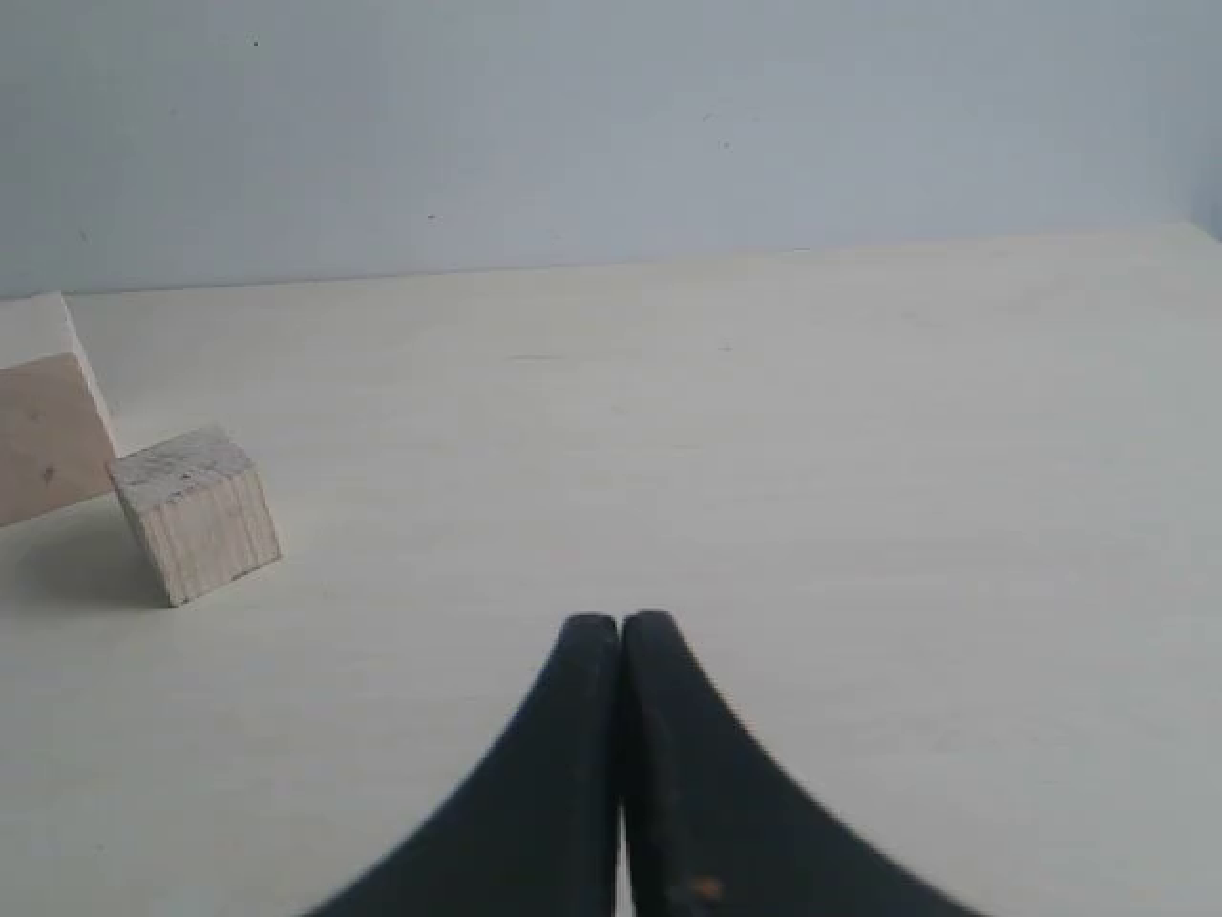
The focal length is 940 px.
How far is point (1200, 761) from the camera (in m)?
0.318
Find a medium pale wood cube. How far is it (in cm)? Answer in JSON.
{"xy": [193, 501], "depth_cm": 38.9}
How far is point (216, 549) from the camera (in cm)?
40.4
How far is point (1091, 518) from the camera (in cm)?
42.6
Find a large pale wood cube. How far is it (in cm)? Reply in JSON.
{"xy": [58, 447], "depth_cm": 45.8}
